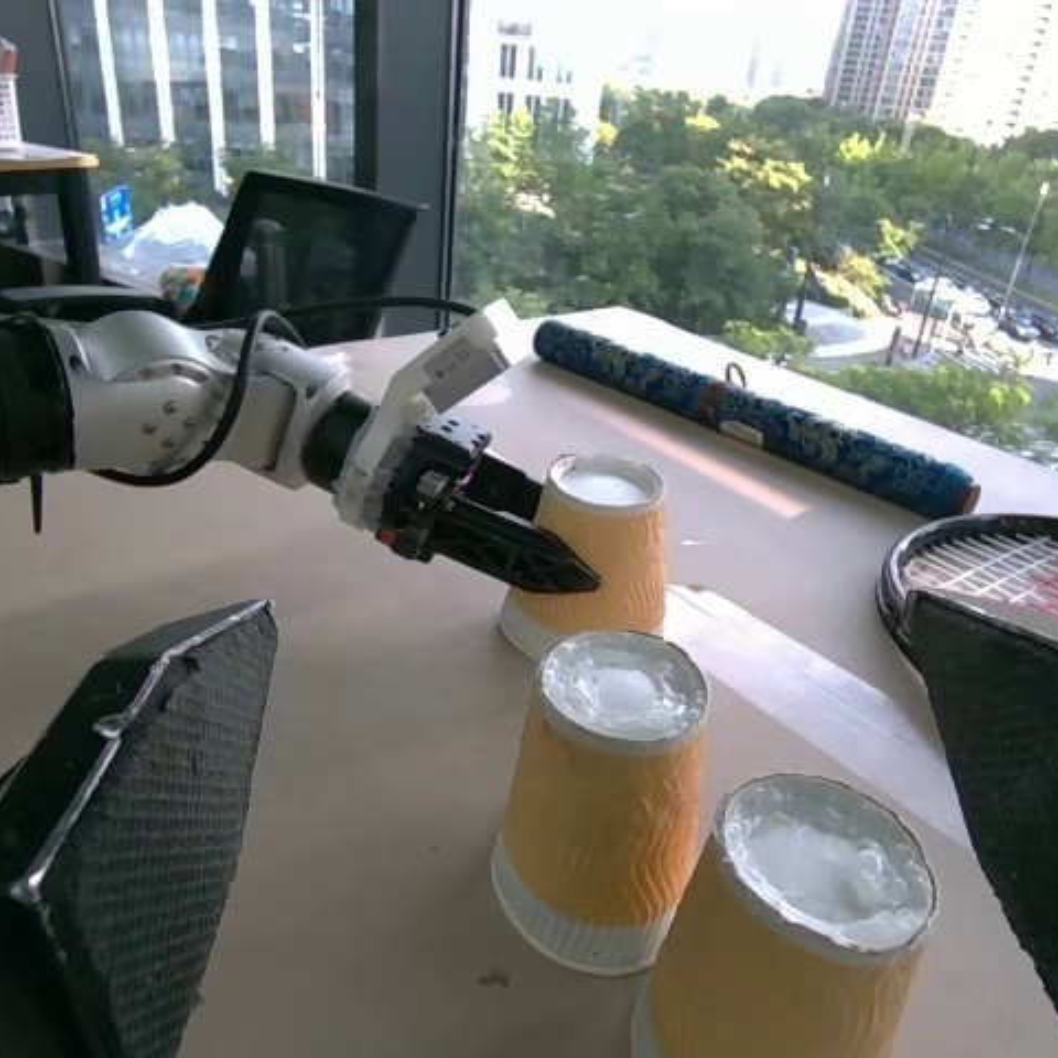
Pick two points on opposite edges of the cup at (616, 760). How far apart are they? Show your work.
Real size: about 10.3 cm
Edges: (566, 965), (648, 635)
Apparent size = sqrt((648 - 566)^2 + (965 - 635)^2) = 340 px
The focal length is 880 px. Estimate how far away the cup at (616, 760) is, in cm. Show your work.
Depth = focal length * real size / apparent size = 880 * 10.3 / 340 = 26.7 cm
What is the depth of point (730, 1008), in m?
0.21
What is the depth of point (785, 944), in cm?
19.2
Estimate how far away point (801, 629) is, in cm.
43.2
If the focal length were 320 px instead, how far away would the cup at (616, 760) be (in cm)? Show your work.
Depth = focal length * real size / apparent size = 320 * 10.3 / 340 = 9.7 cm
